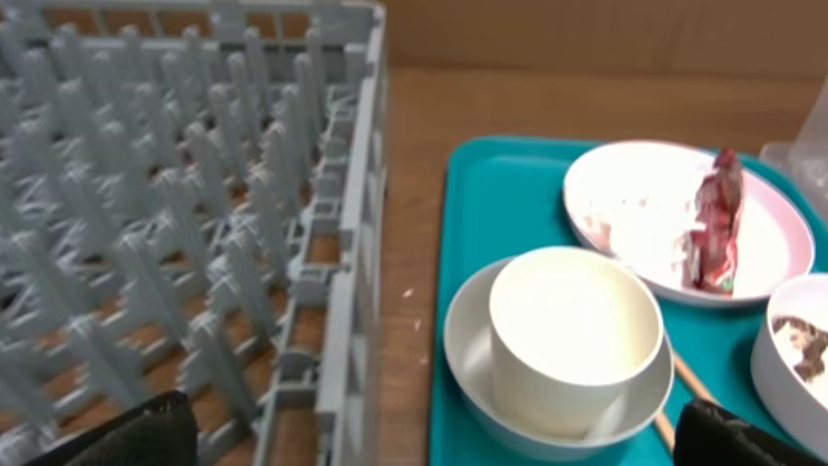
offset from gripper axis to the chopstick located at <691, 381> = 15 cm right, then 13 cm down
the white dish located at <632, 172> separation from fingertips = 40 cm
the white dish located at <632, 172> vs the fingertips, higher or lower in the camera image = higher
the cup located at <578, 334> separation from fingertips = 14 cm
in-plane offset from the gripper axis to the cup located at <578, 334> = 6 cm right, then 6 cm down
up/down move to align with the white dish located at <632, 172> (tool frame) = 7 cm down
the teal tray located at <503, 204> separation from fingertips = 34 cm
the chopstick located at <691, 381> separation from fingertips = 26 cm
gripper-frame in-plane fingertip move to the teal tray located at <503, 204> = 6 cm right, then 8 cm down
